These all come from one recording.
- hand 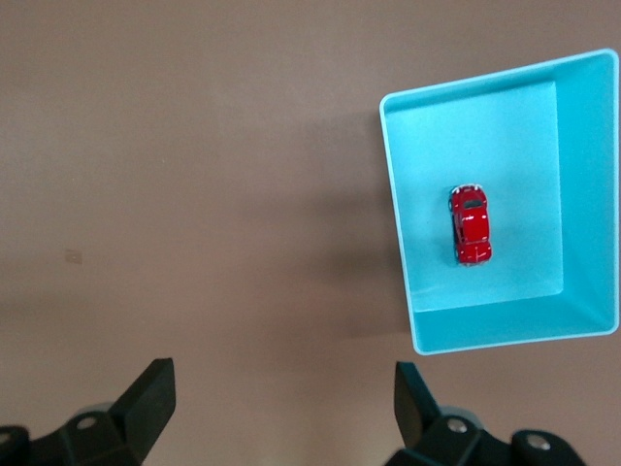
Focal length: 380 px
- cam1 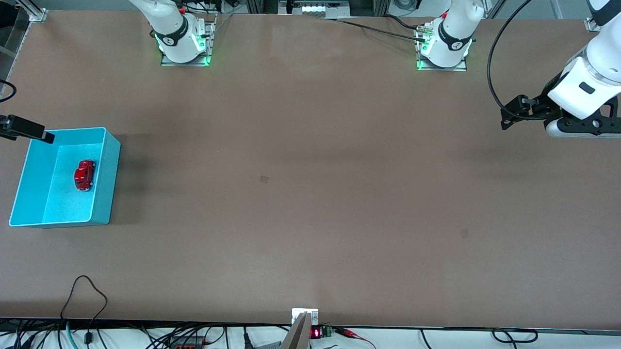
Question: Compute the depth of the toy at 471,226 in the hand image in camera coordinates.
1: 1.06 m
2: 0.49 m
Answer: 2

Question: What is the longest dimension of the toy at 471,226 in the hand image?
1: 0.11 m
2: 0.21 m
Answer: 1

